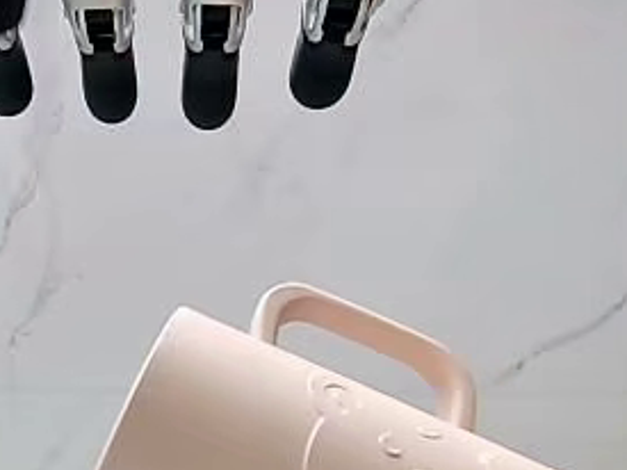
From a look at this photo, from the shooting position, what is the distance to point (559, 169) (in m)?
0.908

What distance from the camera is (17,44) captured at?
157mm

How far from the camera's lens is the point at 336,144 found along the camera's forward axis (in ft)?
3.097

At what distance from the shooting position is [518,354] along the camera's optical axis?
101.4cm

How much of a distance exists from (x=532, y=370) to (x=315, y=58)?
91.7 centimetres

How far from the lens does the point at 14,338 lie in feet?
3.896

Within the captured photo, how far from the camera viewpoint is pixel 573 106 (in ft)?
2.879

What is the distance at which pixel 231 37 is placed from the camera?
17.0 cm

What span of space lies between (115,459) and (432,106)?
0.830 m

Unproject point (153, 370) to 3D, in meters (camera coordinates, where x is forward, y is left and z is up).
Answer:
(0.121, 0.027, -0.024)

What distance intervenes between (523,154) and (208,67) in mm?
779

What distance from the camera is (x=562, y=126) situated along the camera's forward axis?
0.888 metres

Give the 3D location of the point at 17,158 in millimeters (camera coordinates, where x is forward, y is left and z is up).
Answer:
(1038, 453, 117)

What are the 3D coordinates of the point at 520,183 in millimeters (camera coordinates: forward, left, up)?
(922, -237, 62)

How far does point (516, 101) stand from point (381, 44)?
0.163 meters

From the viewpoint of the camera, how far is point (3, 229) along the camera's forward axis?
3.619 ft

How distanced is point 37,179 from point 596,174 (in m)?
0.746
